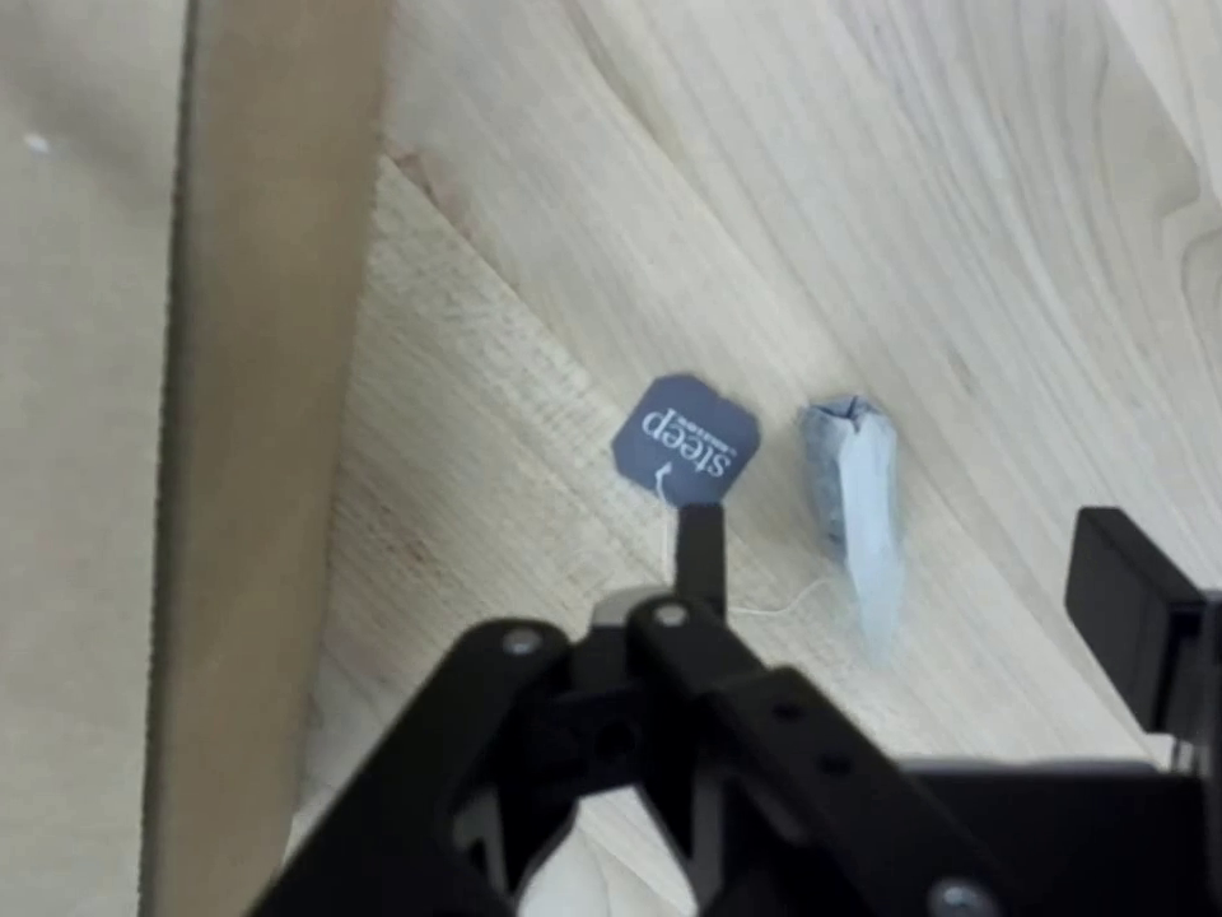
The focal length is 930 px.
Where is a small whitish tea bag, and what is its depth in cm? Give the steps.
Position in the image: (862, 498)
Opposite edges: (821, 526), (897, 516)
Apparent size = √((897 − 821)² + (526 − 516)²) = 77 px
Physical size ≈ 1.8 cm
Distance from the camera = focal length × physical size / apparent size = 930 × 1.8 / 77 = 21.7 cm
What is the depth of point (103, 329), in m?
0.110
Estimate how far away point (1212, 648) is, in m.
0.115
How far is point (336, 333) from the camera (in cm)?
18.1
